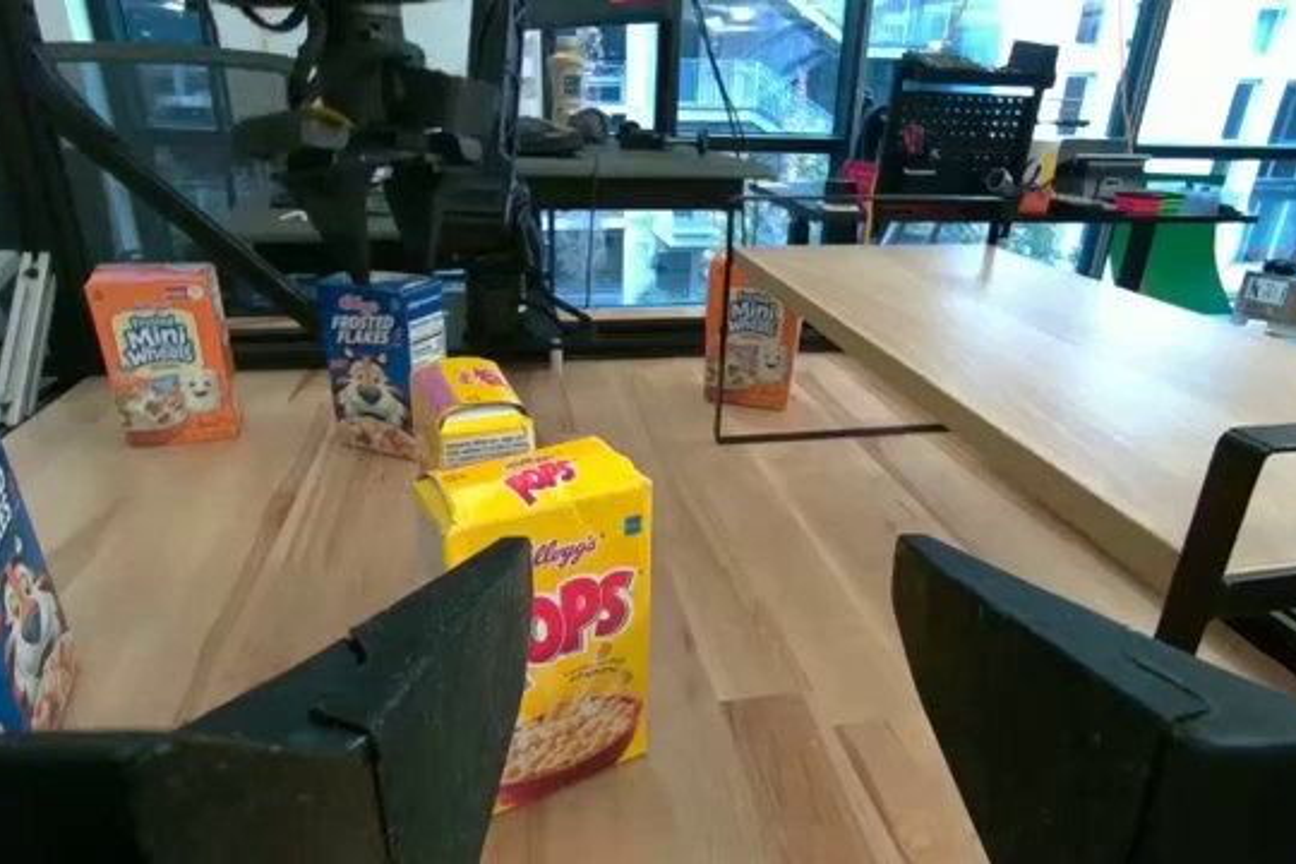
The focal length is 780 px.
Q1. which way does the blue box at (380, 315) need to move to get to the orange cereal box at (157, 301)? left or right?
A1. Left.

Q2. Horizontal direction for moving the yellow cereal box at (471, 416) to the orange cereal box at (157, 301)? (left/right)
A2. Left.

Q3. depth relative to the camera, the yellow cereal box at (471, 416) vs the orange cereal box at (157, 301): farther or closer?
A3. Closer.

